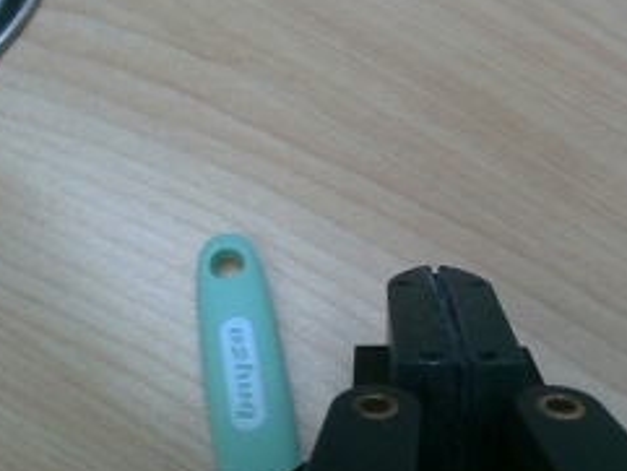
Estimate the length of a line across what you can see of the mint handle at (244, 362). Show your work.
Actual size ≈ 1.6 cm
Endpoints: (205, 369), (281, 356)
Apparent size = √((281 - 205)² + (369 - 356)²) = 77 px
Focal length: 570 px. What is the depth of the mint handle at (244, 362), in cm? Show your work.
Distance = focal length · actual size / apparent size = 570 · 1.6 / 77 = 11.8 cm
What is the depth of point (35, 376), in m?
0.123
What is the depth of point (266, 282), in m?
0.134
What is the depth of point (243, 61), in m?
0.160
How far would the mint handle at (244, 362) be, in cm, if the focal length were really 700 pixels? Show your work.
Distance = focal length · actual size / apparent size = 700 · 1.6 / 77 = 14.5 cm
